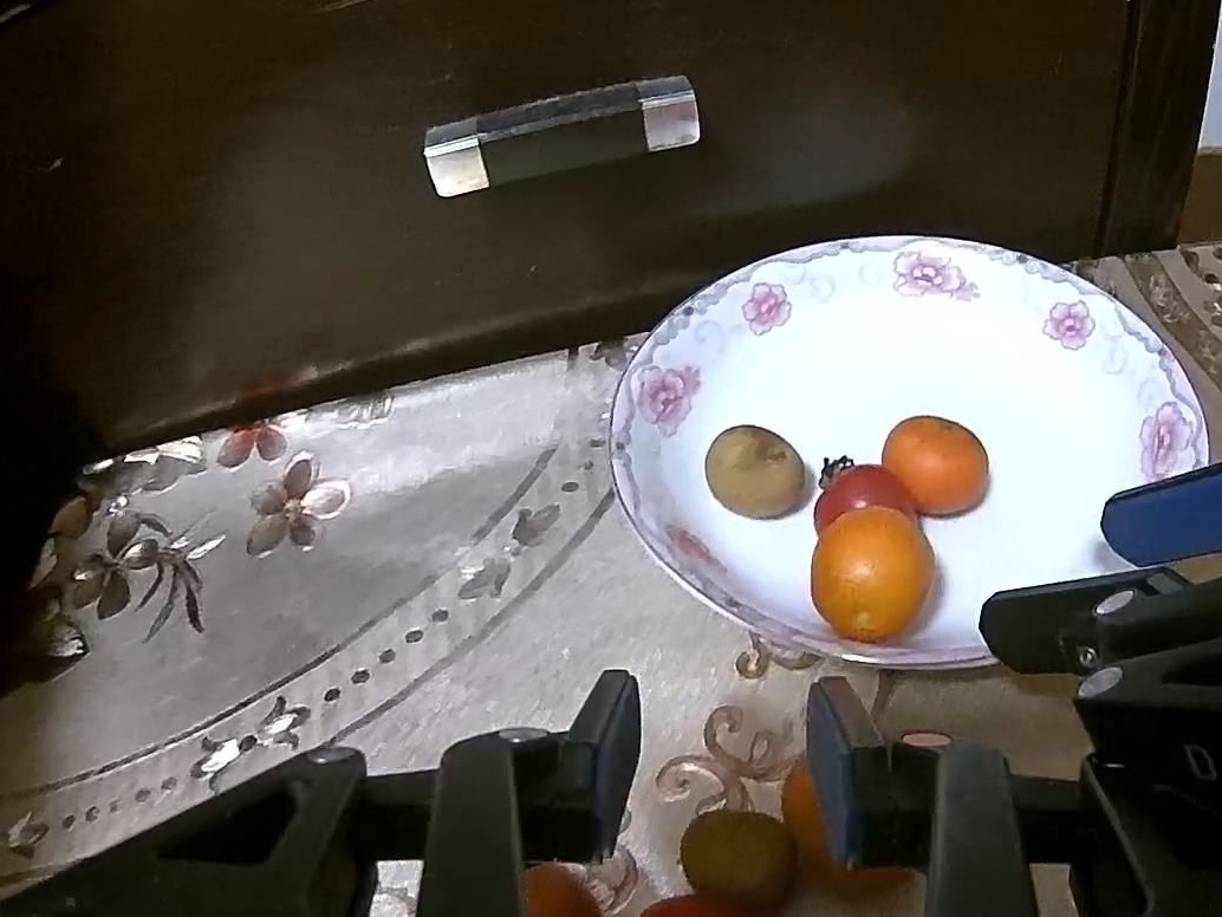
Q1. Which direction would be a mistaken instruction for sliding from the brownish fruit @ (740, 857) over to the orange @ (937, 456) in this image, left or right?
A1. left

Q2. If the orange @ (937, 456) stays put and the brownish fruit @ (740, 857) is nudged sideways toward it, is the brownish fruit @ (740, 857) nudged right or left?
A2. right

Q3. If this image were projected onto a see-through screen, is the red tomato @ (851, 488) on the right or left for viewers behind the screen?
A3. left

